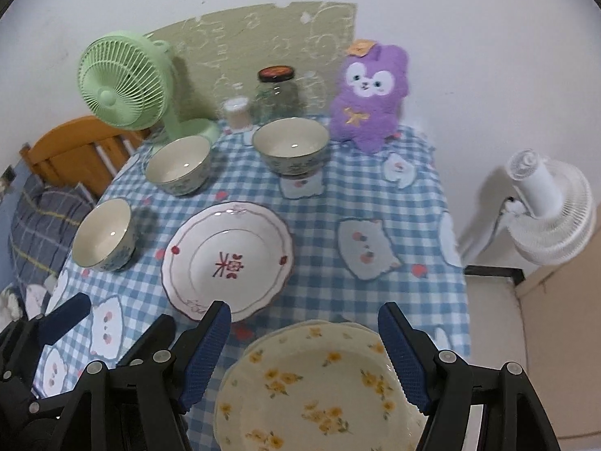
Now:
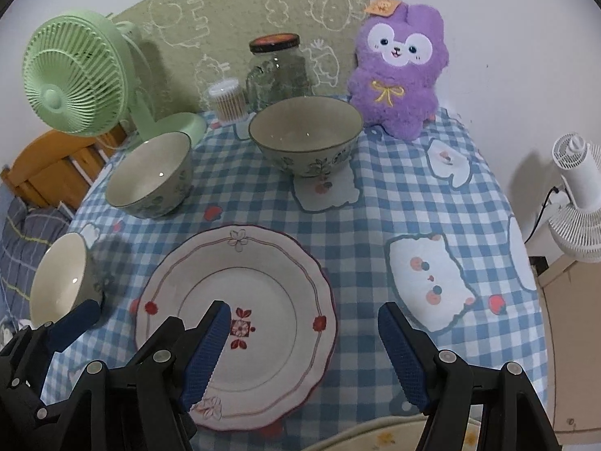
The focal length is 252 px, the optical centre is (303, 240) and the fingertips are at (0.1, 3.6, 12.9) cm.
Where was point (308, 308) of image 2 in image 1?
[278, 252]
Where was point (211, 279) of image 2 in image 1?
[218, 236]
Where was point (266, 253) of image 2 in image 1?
[257, 220]
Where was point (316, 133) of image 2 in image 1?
[298, 145]
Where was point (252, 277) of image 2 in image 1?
[245, 235]
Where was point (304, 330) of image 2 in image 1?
[273, 265]
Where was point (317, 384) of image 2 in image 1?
[276, 294]
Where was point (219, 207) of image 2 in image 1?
[226, 192]
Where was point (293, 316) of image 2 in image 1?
[268, 258]
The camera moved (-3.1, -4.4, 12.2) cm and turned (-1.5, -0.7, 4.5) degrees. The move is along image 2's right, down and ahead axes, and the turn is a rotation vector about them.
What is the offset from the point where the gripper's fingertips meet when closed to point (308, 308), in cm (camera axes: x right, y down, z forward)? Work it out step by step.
Same point in image 1: (278, 252)
Lens distortion: small
With the camera's turn undone = (278, 252) rotated by (1.5, 0.7, -4.5) degrees = (282, 247)
Disparity in y = 247 − 308 = -61 px
Pixels from centre = 247 − 240 = 7 px
Depth = (focal length × move down − pixels from centre × move ahead) / disparity = (252 × (-4.4) − 7 × 12.2) / (-61) = (-1108.8 − 85.4) / (-61) = -1194.2 / (-61) = 19.6 cm
Right of the camera = (x − centre x) × depth / focal length = (308 − 303) × 19.6 / 252 = 0.4 cm
Down from the camera = (y − centre y) × depth / focal length = (308 − 240) × 19.6 / 252 = 5.3 cm
From the fingertips = (right, down, depth) − fingertips = (0.4, 5.3, 19.6) − (0.1, 3.6, 12.9) = (0.3, 1.7, 6.7) cm
Between the fingers? no
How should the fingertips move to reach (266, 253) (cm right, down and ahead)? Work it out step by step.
Same point in image 1: (257, 220)
Lens distortion: small
With the camera's turn undone = (257, 220) rotated by (1.5, 0.7, -4.5) degrees = (258, 217)
Disparity in y = 217 − 253 = -36 px
Pixels from centre = 217 − 240 = -23 px
Depth = (focal length × move down − pixels from centre × move ahead) / disparity = (252 × (-4.4) − (-23) × 12.2) / (-36) = (-1108.8 − (-280.6)) / (-36) = -828.2 / (-36) = 23.0 cm
Right of the camera = (x − centre x) × depth / focal length = (266 − 303) × 23.0 / 252 = -3.4 cm
Down from the camera = (y − centre y) × depth / focal length = (253 − 240) × 23.0 / 252 = 1.2 cm
From the fingertips = (right, down, depth) − fingertips = (-3.4, 1.2, 23.0) − (0.1, 3.6, 12.9) = (-3.5, -2.4, 10.1) cm
Between the fingers? no
